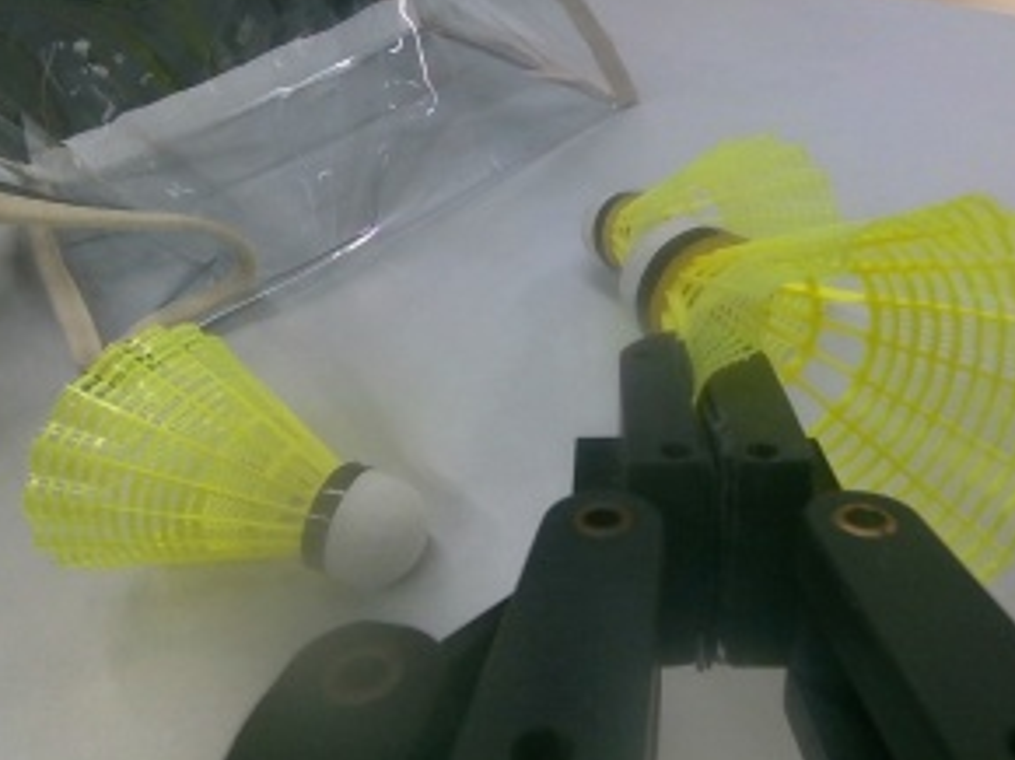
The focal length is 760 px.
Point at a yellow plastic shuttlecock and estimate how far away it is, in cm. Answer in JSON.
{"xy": [183, 474], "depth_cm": 16.8}
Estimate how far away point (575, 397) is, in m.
0.219
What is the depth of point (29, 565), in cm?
21.2
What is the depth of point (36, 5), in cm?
20.5
